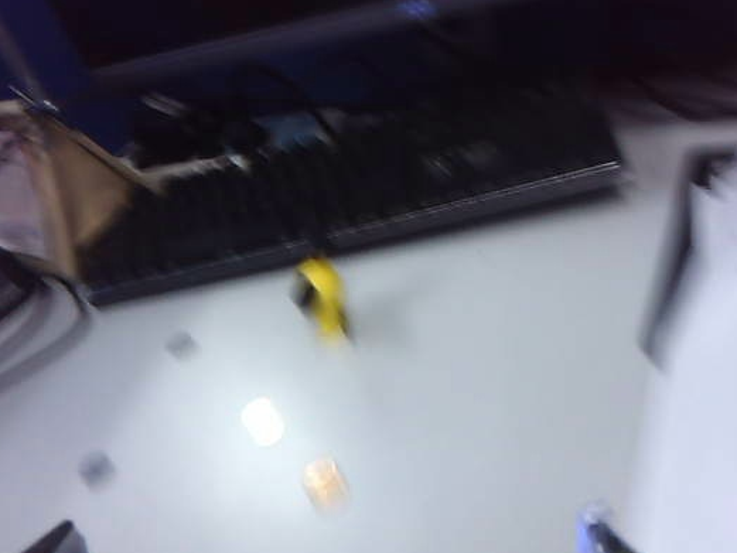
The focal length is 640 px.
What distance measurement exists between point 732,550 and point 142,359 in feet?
1.242

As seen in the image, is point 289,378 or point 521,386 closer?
point 521,386

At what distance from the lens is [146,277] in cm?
51.6

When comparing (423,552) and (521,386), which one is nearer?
(423,552)

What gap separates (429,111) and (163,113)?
27.5 centimetres

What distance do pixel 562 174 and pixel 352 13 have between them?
18.6cm

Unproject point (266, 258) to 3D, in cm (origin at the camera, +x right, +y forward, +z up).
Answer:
(-7.7, 48.7, 1.4)

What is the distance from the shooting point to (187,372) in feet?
1.440

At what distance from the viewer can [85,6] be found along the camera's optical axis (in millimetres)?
526

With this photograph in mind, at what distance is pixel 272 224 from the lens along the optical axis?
484 millimetres

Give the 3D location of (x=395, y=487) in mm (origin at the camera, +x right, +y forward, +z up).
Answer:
(13, 314, -103)

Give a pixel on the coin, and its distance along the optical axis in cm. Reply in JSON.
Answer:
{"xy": [326, 484], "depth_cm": 32.9}

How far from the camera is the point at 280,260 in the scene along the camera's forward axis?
48.9cm

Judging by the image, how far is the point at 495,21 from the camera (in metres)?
0.523

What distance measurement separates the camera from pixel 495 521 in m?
0.284

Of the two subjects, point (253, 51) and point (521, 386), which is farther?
point (253, 51)

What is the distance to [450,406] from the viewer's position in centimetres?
34.2

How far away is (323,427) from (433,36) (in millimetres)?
336
